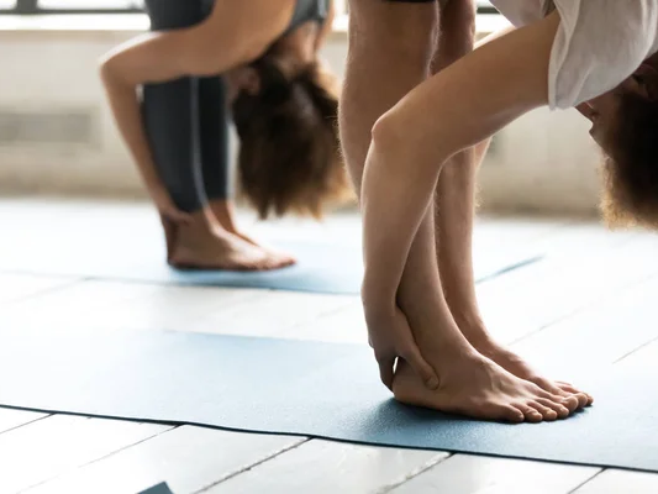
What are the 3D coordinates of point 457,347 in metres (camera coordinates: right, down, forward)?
(0.18, 0.14, 2.60)

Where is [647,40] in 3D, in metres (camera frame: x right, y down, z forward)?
(0.35, -0.23, 2.08)

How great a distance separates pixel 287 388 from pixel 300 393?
0.05 m

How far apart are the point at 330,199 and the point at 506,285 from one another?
425mm

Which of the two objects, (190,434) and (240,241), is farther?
(240,241)

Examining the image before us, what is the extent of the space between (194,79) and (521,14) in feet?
6.56

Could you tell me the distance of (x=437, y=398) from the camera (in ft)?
8.45

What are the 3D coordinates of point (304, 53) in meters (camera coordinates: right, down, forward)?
(-0.05, -0.43, 4.19)

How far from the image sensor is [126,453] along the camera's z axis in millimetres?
2361

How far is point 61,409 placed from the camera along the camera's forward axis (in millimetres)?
2646

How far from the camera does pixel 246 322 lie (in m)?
3.50

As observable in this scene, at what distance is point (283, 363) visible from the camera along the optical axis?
301 cm

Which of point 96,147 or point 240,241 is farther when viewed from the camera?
point 96,147

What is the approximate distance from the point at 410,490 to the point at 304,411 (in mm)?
476

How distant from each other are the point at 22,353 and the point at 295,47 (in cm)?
129

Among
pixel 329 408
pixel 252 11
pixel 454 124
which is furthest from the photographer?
pixel 252 11

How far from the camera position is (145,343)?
3.23m

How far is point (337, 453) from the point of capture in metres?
2.34

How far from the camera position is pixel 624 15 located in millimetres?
2051

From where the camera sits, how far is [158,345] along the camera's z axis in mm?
3210

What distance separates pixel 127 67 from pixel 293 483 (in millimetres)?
2048

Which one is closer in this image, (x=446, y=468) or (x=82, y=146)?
(x=446, y=468)

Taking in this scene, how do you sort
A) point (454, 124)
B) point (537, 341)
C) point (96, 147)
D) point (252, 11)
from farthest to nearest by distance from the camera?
point (96, 147) > point (252, 11) > point (537, 341) > point (454, 124)
